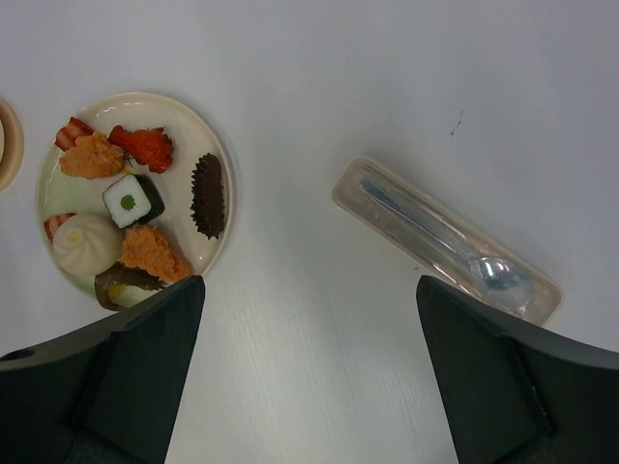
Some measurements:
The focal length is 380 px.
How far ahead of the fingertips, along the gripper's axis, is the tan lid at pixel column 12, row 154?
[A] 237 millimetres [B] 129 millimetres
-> A
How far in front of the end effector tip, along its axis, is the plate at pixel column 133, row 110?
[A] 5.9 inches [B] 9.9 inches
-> B
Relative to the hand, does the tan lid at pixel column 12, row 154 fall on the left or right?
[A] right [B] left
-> B
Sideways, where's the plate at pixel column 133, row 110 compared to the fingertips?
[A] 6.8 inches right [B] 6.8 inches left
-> B
